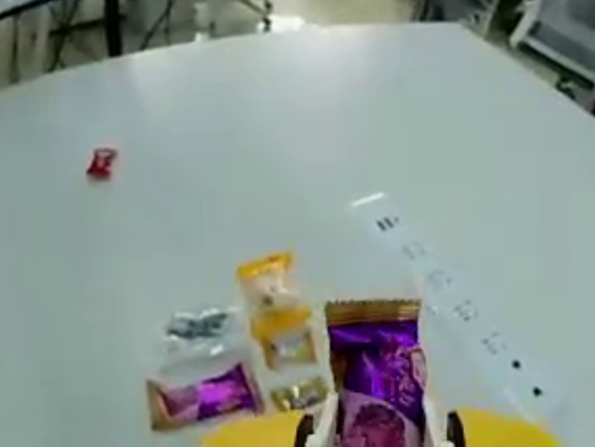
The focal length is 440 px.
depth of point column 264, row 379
13.1in.
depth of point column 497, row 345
14.4in.
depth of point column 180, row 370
12.7in.
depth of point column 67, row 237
16.0in.
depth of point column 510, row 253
17.7in.
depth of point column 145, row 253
15.9in.
